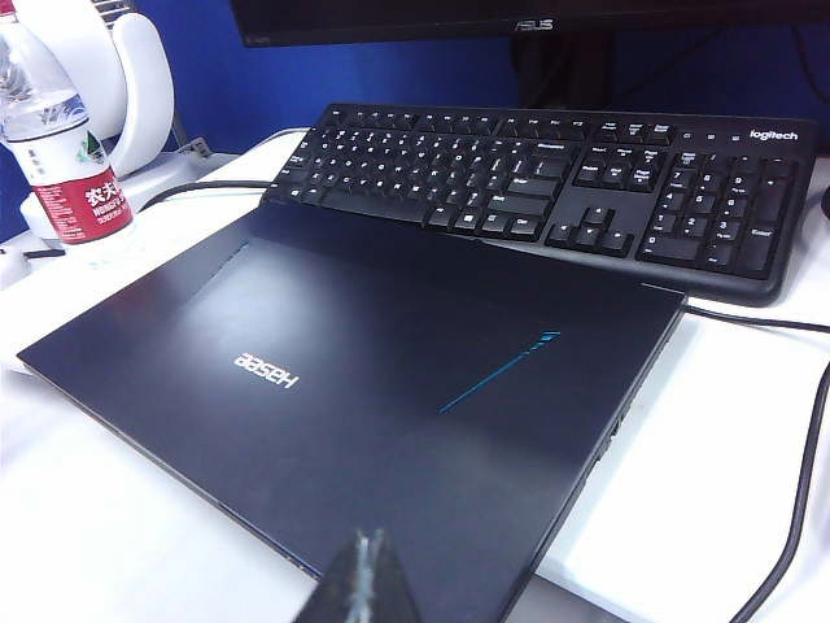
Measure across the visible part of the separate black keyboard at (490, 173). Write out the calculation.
Actual size ≈ 43.3 cm
Opposite edges: (298, 148), (799, 215)
Size in the image = √((799 − 298)² + (215 − 148)²) = 505 px
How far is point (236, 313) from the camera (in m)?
0.389
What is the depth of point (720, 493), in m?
0.262
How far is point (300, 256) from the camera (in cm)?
43.7
